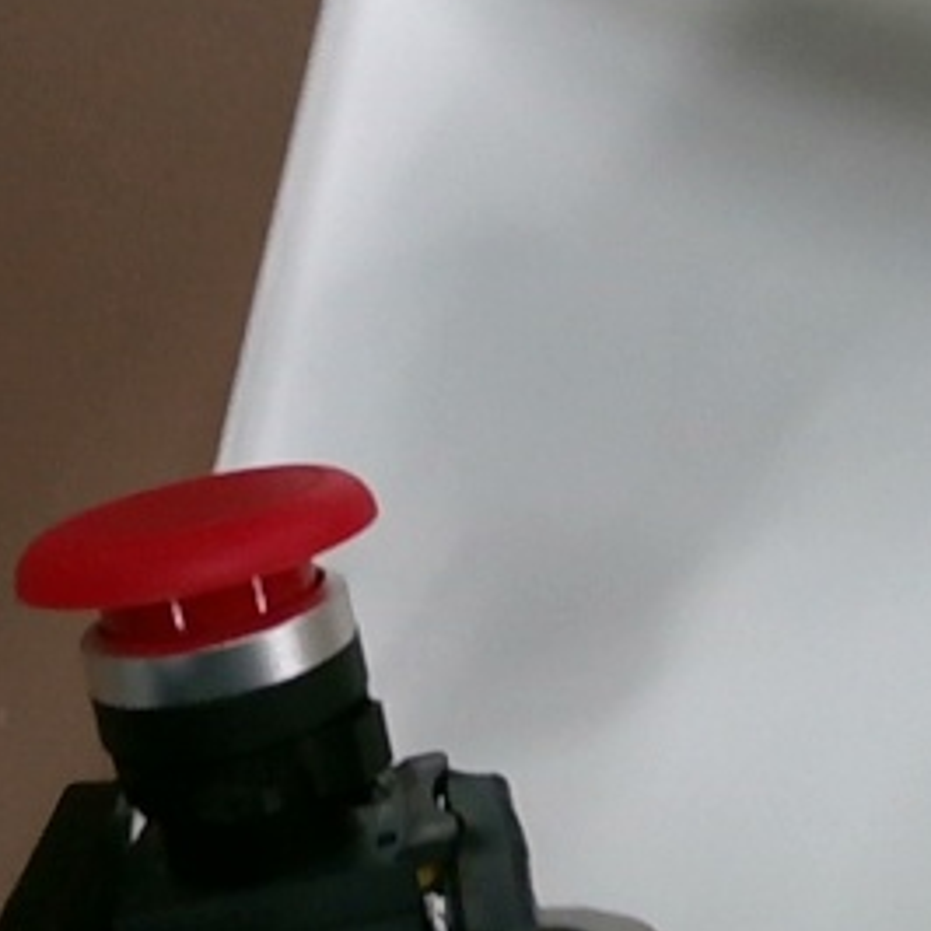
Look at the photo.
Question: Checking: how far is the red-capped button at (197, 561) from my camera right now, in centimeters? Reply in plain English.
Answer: Relative to the camera, the red-capped button at (197, 561) sits at a depth of 13.4 centimeters.

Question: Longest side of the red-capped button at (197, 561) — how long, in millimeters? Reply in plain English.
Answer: The maximum extent of the red-capped button at (197, 561) is roughly 36 millimeters.

